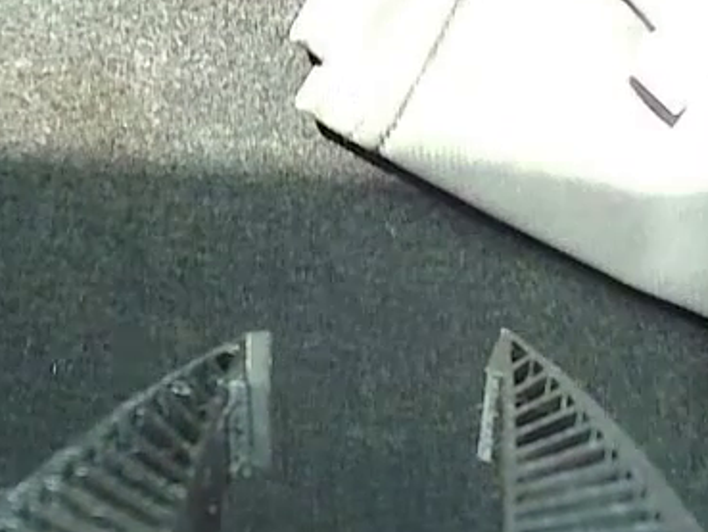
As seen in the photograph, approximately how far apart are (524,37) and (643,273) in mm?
57

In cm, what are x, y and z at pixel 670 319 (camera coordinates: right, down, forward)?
(7.0, 1.2, 19.5)

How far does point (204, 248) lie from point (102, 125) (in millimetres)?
35

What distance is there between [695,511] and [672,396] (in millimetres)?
29

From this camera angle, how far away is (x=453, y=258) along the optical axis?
0.634 feet

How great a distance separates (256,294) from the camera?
0.644 ft

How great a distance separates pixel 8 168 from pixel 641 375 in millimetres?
148

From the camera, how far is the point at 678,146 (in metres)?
0.183

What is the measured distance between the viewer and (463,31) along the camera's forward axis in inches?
7.09

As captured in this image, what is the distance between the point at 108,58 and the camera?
184mm

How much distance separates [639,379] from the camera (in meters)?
0.199

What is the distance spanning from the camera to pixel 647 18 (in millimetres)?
180

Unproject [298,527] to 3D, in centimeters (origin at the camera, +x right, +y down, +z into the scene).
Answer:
(-1.3, 6.2, 21.1)

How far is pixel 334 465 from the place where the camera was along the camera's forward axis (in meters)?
0.206

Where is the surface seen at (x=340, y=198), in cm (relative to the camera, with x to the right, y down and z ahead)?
(-0.3, -1.5, 19.0)

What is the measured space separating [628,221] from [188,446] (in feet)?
0.384

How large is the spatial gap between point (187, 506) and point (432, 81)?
112mm

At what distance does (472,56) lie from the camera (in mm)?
181
